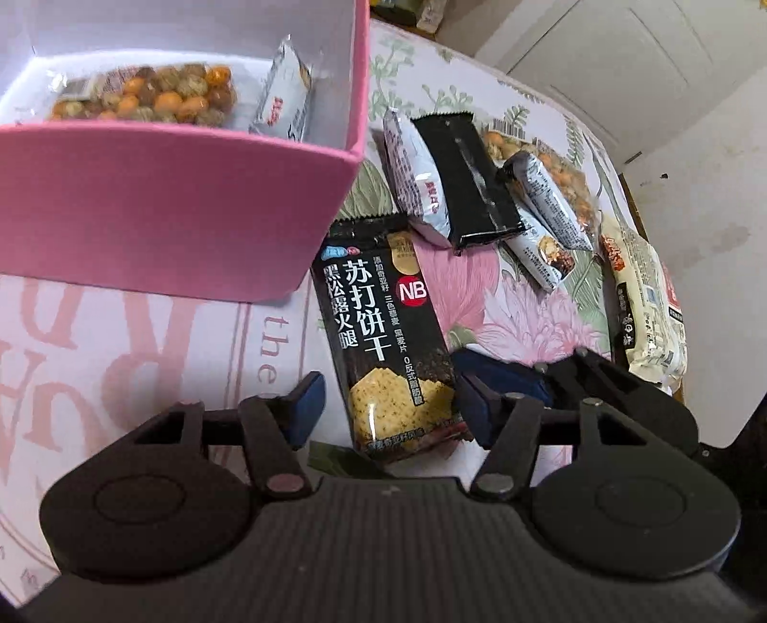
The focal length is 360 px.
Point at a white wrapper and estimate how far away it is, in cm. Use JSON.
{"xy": [419, 193], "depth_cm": 20.1}
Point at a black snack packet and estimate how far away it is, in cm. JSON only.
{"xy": [392, 364], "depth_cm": 16.3}
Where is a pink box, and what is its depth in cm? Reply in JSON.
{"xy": [180, 211], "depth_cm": 9.0}
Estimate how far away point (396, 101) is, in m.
0.27
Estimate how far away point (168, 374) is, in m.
0.14
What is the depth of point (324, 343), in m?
0.18
